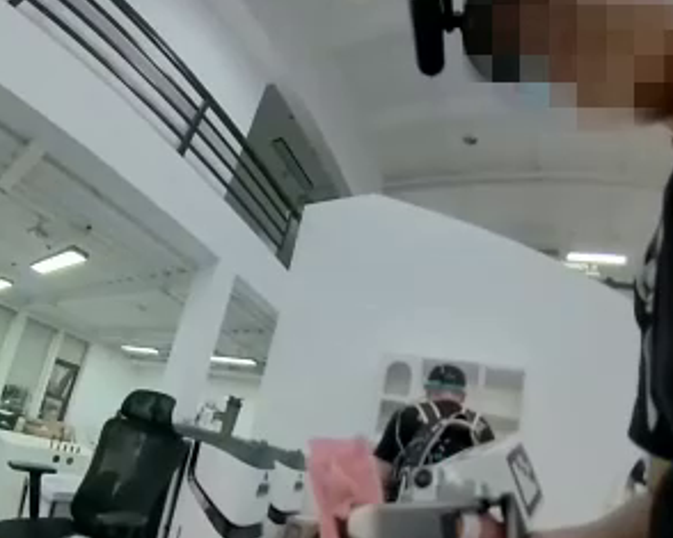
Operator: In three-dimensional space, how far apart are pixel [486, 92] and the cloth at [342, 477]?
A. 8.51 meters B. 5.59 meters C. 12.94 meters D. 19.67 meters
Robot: B
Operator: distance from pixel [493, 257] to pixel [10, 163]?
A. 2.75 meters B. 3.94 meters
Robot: B
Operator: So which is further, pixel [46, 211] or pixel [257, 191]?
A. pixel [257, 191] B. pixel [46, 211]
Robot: A
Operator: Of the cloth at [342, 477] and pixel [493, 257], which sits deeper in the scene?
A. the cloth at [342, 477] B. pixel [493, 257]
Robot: B
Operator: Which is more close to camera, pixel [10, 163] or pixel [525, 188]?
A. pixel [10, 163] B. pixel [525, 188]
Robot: A
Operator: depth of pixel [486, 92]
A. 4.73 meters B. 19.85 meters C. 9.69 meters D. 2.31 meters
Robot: A
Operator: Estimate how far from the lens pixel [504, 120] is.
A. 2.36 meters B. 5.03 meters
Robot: B
